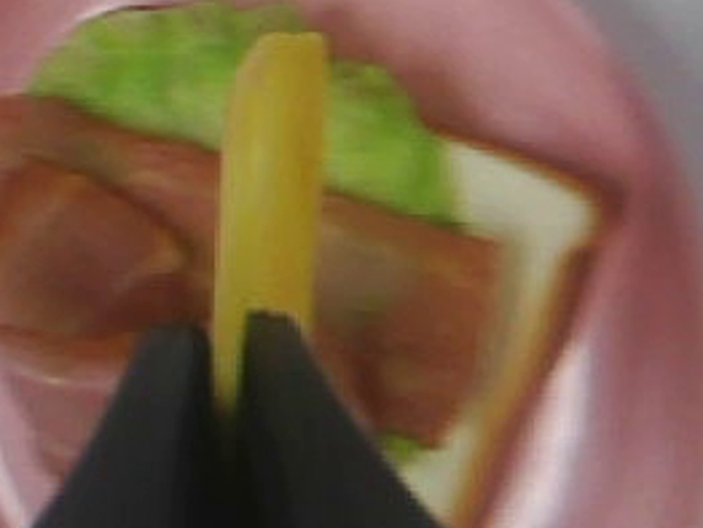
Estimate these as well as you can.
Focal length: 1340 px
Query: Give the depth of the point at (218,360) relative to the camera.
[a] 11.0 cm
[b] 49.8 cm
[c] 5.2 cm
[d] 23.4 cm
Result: [a] 11.0 cm
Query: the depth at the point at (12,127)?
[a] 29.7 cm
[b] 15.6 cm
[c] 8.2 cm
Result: [a] 29.7 cm
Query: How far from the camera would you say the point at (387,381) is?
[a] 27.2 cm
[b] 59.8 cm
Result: [a] 27.2 cm
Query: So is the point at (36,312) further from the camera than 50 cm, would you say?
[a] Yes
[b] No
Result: [b] No
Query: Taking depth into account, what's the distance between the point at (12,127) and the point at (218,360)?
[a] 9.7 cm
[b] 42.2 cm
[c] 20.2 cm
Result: [c] 20.2 cm
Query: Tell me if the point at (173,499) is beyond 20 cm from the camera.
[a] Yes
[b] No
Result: [b] No
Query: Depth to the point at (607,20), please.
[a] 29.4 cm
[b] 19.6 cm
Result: [a] 29.4 cm
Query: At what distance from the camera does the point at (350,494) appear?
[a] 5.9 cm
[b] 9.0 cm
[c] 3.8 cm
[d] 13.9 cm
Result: [b] 9.0 cm
